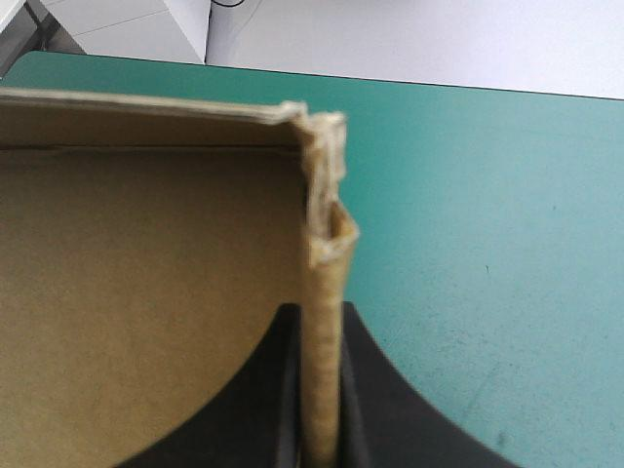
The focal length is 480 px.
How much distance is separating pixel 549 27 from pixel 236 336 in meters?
1.827

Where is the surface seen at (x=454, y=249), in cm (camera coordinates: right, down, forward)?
(14.0, 3.7, 46.9)

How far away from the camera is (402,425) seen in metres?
0.070

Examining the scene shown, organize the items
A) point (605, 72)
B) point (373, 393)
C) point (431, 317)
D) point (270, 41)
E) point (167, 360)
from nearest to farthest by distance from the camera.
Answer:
point (373, 393), point (167, 360), point (431, 317), point (605, 72), point (270, 41)

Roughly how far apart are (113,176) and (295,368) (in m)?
0.106

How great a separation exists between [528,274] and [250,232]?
357 millimetres

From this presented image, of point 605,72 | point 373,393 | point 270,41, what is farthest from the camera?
point 270,41

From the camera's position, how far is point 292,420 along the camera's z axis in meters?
0.074

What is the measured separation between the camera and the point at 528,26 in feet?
5.496

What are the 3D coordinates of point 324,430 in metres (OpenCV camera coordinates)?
(0.003, 0.042, 0.092)

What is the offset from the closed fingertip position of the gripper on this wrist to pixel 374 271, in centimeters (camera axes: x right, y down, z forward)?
(6.3, 2.8, 35.9)

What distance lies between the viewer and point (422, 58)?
1.832m

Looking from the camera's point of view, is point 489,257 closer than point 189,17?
Yes

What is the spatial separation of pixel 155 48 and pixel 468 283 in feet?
7.384

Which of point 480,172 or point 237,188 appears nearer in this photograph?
point 237,188

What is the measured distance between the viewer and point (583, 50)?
1563 mm

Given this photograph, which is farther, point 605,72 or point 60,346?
point 605,72

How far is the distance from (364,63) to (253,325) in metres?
1.915

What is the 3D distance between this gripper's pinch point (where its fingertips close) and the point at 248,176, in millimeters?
62

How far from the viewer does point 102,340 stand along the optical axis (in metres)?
0.162

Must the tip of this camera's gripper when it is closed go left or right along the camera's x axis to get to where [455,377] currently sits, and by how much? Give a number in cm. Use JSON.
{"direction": "right", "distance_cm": 12.2}

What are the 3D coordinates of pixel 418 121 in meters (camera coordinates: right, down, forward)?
(0.124, -0.104, 0.555)

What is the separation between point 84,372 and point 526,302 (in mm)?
375

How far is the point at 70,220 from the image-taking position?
6.45 inches

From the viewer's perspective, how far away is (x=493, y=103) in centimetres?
53.7

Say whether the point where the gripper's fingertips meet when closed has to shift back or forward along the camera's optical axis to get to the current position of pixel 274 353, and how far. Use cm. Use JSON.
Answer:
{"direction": "back", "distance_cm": 3.0}

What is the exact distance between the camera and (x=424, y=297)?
454mm
